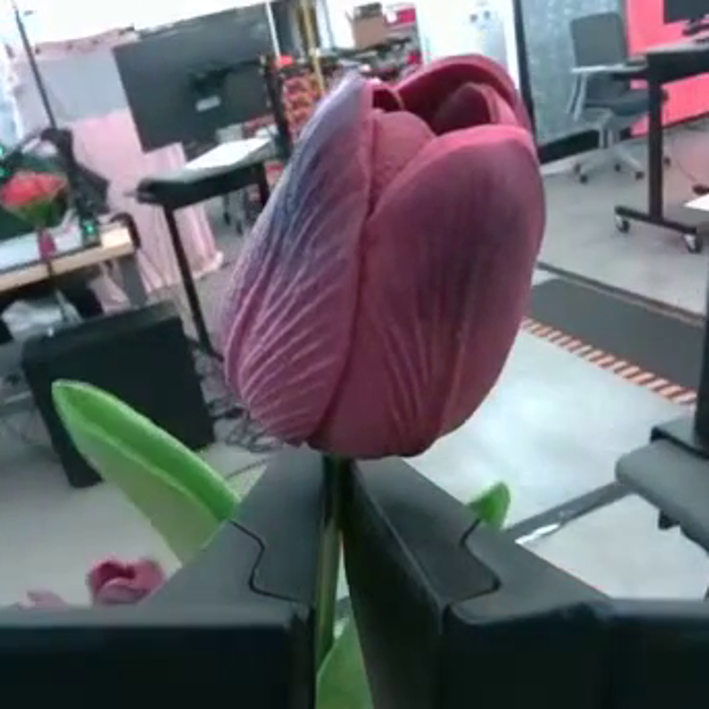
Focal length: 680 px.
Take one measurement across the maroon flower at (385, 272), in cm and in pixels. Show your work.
Real size ≈ 5.8 cm
Opposite edges: (326, 450), (457, 56)
Size in pixels = sqrt((457 - 326)^2 + (450 - 56)^2) = 415 px
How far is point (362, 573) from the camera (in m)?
0.087
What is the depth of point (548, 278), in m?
3.651
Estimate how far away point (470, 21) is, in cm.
518.7
